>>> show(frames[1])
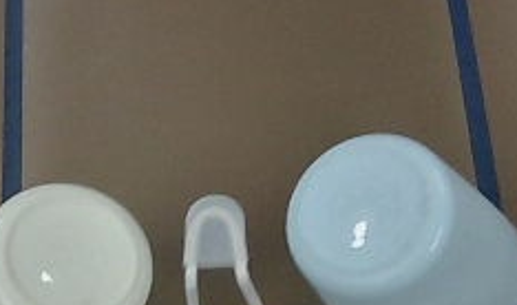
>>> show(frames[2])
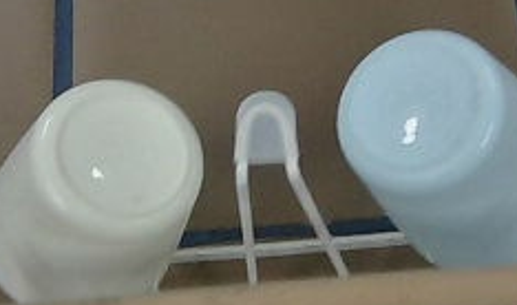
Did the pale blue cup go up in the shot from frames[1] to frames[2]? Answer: yes
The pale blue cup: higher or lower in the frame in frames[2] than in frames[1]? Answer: higher
